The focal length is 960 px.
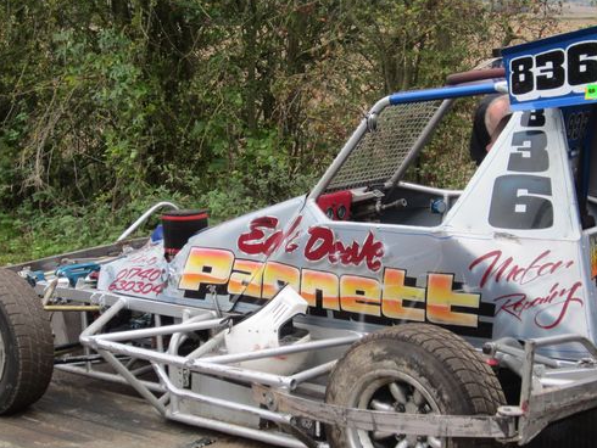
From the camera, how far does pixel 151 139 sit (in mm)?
11113

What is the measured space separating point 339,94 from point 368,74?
0.38 m

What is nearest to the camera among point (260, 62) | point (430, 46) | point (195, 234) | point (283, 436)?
point (283, 436)

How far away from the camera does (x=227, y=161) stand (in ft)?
36.5

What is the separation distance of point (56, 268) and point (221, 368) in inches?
91.0

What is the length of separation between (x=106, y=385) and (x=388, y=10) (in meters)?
5.13

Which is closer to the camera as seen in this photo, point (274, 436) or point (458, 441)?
point (458, 441)

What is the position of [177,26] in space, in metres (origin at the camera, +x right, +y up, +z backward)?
(-1.46, 2.38, -11.48)

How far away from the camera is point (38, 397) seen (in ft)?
17.6

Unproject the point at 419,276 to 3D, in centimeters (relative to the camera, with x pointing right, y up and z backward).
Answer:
(57, -25, -445)

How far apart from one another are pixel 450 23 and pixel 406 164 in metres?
3.95

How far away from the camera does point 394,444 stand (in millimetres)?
4157

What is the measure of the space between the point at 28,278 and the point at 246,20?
557cm

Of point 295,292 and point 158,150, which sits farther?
point 158,150

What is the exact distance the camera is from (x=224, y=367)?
455cm

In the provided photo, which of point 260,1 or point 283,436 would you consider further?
point 260,1

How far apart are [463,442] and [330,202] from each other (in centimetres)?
181

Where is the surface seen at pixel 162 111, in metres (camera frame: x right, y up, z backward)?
(-1.61, 1.34, -11.38)

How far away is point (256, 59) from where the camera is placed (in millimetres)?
11126

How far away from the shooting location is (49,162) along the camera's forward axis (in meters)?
11.9

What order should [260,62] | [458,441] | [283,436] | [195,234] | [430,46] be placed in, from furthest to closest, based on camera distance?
[260,62] → [430,46] → [195,234] → [283,436] → [458,441]

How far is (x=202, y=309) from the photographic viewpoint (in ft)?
17.4

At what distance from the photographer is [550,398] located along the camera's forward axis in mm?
3644
